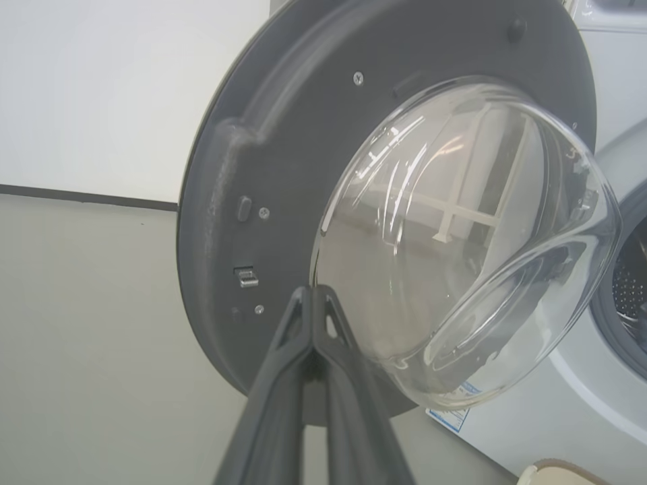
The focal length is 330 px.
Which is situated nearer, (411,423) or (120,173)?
(411,423)

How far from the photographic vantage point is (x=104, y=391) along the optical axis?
626 millimetres

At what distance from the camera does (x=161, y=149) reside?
143.5 centimetres

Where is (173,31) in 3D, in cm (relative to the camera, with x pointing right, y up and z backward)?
(-57.6, 81.5, -128.1)

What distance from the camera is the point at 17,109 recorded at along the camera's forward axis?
133.3 centimetres

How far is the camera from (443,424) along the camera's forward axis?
0.68 metres

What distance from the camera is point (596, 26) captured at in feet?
1.36

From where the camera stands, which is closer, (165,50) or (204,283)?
(204,283)

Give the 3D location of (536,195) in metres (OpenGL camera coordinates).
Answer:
(0.167, 0.037, -0.258)

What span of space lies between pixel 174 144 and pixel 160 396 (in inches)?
44.13

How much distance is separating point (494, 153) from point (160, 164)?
59.12 inches

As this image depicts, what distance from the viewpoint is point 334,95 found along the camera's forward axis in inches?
8.39

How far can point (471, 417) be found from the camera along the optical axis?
62.5cm

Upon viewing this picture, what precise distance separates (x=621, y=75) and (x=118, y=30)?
1563 mm

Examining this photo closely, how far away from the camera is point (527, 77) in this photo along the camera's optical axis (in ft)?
0.93

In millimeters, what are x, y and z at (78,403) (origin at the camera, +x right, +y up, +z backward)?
(-463, -304, -596)

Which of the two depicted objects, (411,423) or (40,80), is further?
(40,80)

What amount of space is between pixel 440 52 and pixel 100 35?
154.4 centimetres

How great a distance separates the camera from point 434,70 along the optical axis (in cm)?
23.6

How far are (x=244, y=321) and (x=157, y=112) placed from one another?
1.43 meters

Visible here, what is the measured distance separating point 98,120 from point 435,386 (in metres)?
1.64

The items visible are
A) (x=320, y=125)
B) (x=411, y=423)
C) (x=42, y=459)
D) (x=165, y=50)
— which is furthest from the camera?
(x=165, y=50)

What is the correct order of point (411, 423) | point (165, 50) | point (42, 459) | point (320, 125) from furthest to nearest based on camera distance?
point (165, 50), point (411, 423), point (42, 459), point (320, 125)
